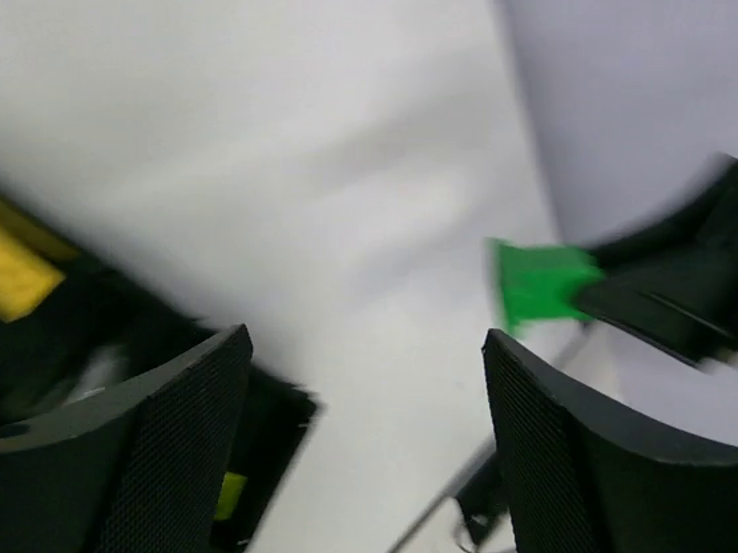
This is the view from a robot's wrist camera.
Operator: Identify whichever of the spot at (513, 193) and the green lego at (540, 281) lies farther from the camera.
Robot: the spot at (513, 193)
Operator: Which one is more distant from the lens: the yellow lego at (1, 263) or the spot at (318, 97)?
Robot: the spot at (318, 97)
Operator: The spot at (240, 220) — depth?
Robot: 41.6 centimeters
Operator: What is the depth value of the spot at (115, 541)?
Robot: 8.0 centimeters
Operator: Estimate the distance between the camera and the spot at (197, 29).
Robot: 39.3 centimeters
